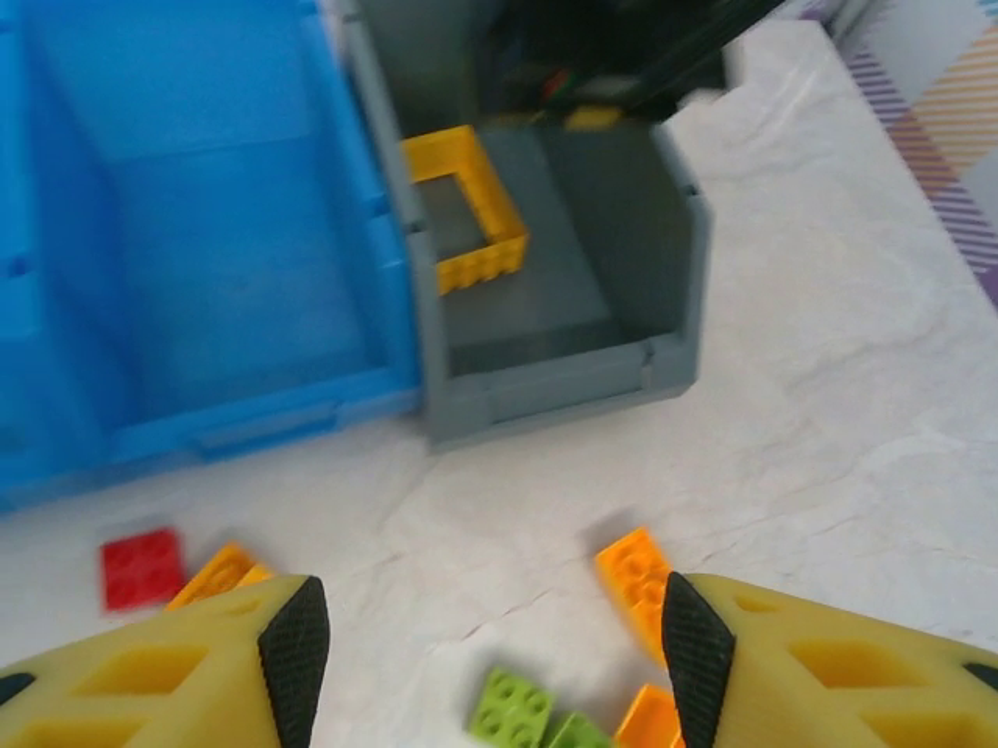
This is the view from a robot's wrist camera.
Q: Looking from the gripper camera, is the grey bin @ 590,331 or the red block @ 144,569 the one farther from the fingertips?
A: grey bin
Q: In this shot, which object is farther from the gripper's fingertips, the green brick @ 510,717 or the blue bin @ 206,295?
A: blue bin
